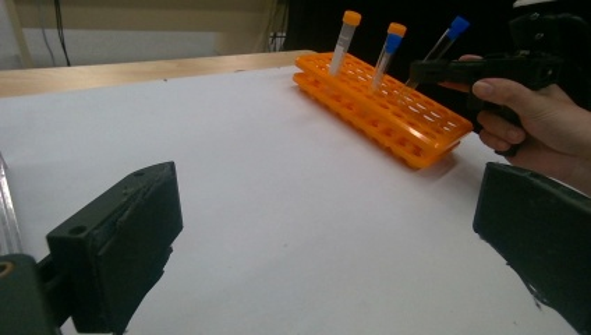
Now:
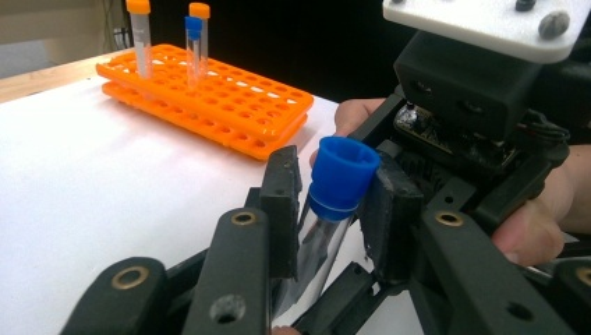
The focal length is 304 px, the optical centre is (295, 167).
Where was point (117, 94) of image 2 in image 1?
[304, 83]
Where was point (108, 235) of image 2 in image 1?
[294, 184]
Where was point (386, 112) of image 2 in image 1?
moved
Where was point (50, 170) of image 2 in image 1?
[256, 127]
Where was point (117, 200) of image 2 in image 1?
[300, 162]
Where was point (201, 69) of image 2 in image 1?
[380, 77]
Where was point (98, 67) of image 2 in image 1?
[297, 59]
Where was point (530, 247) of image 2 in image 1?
out of view
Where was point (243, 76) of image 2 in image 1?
[408, 92]
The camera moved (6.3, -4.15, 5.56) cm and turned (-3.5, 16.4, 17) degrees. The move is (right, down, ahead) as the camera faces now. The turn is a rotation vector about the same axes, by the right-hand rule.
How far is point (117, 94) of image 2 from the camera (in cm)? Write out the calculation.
Same point in image 1: (304, 83)
Lens distortion: small
With the camera's turn undone = (304, 83) rotated by (3.5, -16.4, -17) degrees = (186, 73)
Shift in x = 186 - 117 = 69 px
Pixels from centre = 186 - 295 = -109 px
Depth = (focal length * move right - pixels from centre * move ahead) / shift = (304 * 6.3 - (-109) * 5.56) / 69 = (1915.2 - (-606.04)) / 69 = 2521.24 / 69 = 36.5 cm
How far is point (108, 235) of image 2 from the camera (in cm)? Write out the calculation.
Same point in image 1: (294, 184)
Lens distortion: small
With the camera's turn undone = (294, 184) rotated by (3.5, -16.4, -17) degrees = (208, 179)
Shift in x = 208 - 108 = 100 px
Pixels from centre = 208 - 295 = -87 px
Depth = (focal length * move right - pixels from centre * move ahead) / shift = (304 * 6.3 - (-87) * 5.56) / 100 = (1915.2 - (-483.72)) / 100 = 2398.92 / 100 = 24.0 cm
